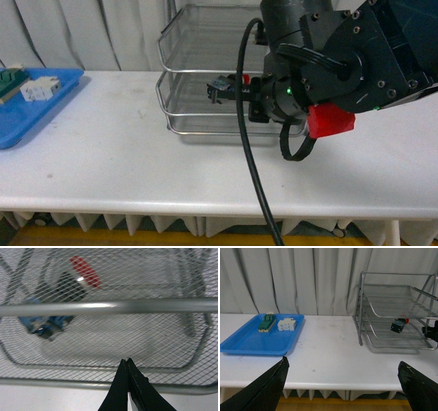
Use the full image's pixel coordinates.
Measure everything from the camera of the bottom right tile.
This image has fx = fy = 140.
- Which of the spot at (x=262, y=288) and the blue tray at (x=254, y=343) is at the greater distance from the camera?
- The spot at (x=262, y=288)
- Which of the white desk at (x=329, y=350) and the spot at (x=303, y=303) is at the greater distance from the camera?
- The spot at (x=303, y=303)
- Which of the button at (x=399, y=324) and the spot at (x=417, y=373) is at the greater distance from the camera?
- The button at (x=399, y=324)
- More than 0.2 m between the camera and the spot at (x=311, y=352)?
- Yep
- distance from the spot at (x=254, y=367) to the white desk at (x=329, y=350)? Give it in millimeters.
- 258 mm
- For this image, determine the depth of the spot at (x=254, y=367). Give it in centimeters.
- 43.6 cm
